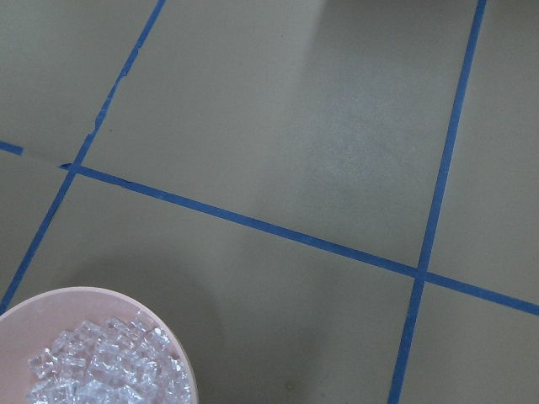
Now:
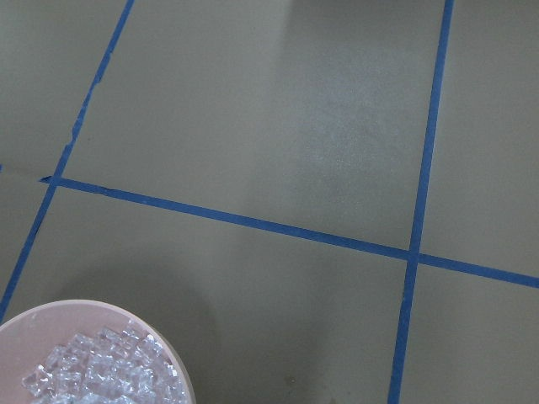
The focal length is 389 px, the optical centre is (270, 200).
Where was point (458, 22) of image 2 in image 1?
[483, 47]
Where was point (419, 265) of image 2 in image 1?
[426, 284]
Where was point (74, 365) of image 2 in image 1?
[80, 351]
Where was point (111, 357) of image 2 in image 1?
[117, 346]
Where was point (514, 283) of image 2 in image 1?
[518, 309]
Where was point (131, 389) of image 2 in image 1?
[135, 379]
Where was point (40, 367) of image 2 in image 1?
[47, 350]
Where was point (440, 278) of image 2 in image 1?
[446, 298]
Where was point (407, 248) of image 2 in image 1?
[415, 266]
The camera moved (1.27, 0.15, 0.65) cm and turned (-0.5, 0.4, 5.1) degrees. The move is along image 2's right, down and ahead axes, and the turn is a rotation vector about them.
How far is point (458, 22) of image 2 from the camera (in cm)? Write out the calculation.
Match in image 1: (483, 47)
Lens distortion: small
With the camera's turn undone = (483, 47) rotated by (0.5, -0.4, -5.1) degrees = (466, 25)
Parallax in x = 466 - 458 = 8 px, too small to triangulate
Depth by eye ≈ 46.4 cm
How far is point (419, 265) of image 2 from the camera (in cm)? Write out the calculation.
Match in image 1: (426, 284)
Lens distortion: small
With the camera's turn undone = (426, 284) rotated by (0.5, -0.4, -5.1) degrees = (429, 266)
Parallax in x = 429 - 419 = 10 px
Pixels from centre = 429 - 270 = 159 px
Depth = (focal length · move right - pixels from centre · move ahead) / parallax = (389 · 1.27 - 159 · 0.65) / 10 = (494.03 - 103.35) / 10 = 390.68 / 10 = 39.1 cm
